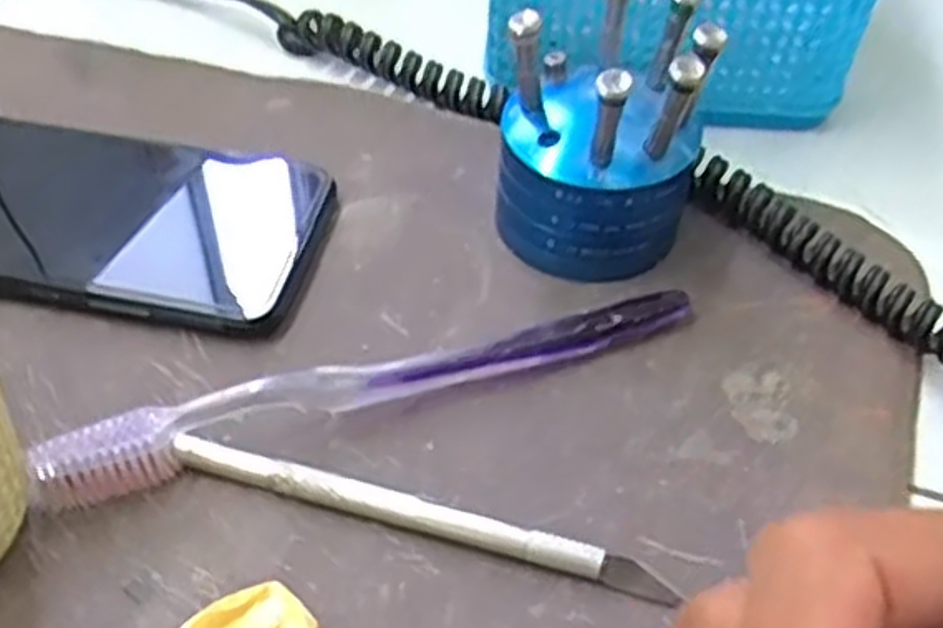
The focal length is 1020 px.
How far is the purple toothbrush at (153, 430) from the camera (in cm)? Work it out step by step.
Edge pixels: (29, 483), (682, 290)
Physical size across the view ≈ 18.6 cm
Size in pixels = √((682 − 29)² + (483 − 290)²) = 681 px
Depth = focal length × physical size / size in pixels = 1020 × 18.6 / 681 = 27.9 cm
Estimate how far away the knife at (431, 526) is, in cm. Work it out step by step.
Edge pixels: (173, 443), (679, 591)
Physical size across the view ≈ 13.4 cm
Size in pixels = √((679 − 173)² + (591 − 443)²) = 527 px
Depth = focal length × physical size / size in pixels = 1020 × 13.4 / 527 = 25.9 cm
